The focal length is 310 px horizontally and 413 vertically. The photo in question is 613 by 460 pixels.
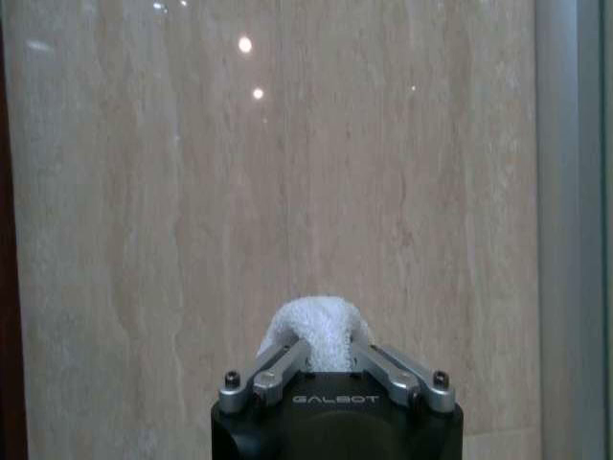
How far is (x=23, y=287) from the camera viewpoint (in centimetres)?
26.7

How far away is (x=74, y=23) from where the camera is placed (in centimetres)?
26.9

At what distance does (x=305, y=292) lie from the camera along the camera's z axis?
0.285 meters

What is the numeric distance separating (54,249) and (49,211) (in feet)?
0.083

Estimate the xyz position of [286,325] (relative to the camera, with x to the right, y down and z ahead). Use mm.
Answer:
(-13, 41, 185)

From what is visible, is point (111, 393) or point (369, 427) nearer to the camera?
point (369, 427)

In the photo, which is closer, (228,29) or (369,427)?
(369,427)

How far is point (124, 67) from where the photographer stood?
0.272m

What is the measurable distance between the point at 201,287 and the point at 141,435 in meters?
0.113

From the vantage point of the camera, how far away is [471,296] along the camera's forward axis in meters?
0.298

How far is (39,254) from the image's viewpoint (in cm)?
26.9

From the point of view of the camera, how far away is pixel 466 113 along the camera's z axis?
29.6 centimetres

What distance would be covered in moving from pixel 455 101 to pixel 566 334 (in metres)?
0.191

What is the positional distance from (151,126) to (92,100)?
53mm

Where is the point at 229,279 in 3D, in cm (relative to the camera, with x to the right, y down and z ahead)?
(-7.2, 3.1, 28.0)

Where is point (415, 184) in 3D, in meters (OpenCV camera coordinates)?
(0.099, -0.035, 0.293)

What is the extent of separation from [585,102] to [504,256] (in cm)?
11.9

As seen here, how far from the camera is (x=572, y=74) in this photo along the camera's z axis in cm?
27.7

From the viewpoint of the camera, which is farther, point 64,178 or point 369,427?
point 64,178

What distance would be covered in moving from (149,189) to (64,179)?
73 mm

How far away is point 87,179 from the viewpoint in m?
0.271
